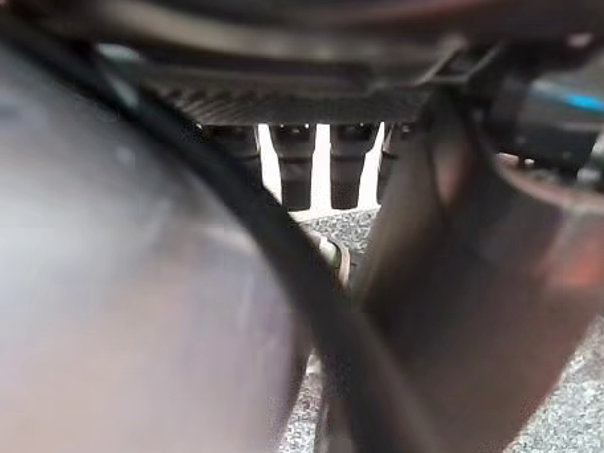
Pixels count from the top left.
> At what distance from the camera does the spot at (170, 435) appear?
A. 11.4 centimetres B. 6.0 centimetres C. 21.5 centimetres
B
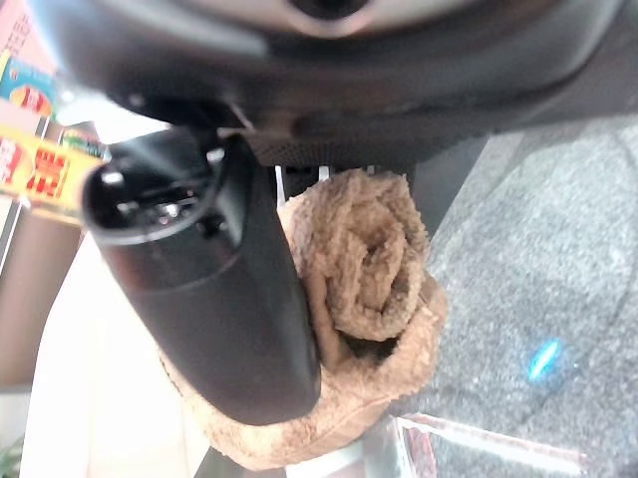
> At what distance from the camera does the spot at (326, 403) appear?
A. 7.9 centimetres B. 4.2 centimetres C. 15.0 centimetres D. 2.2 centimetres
A
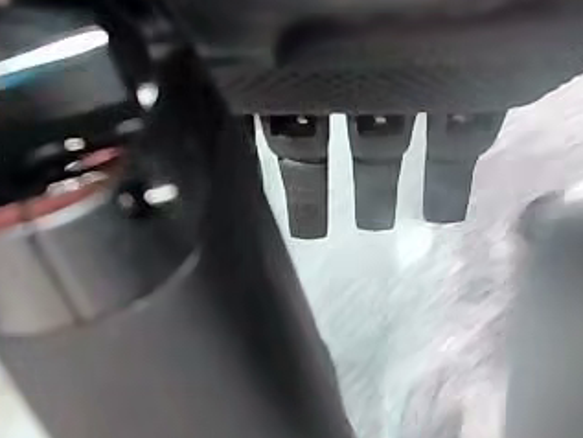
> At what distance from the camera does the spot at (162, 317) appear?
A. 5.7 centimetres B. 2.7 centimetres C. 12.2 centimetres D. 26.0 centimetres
A
